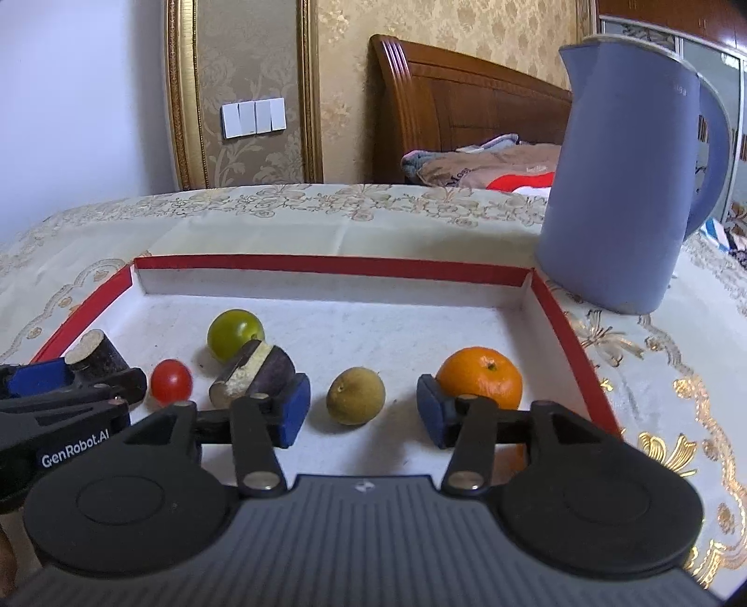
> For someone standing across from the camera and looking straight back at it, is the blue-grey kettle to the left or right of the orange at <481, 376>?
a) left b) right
a)
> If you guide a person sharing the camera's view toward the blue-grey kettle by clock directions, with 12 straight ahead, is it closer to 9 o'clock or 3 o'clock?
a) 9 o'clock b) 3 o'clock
b)
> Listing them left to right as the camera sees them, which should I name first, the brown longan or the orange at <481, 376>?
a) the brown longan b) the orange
a)
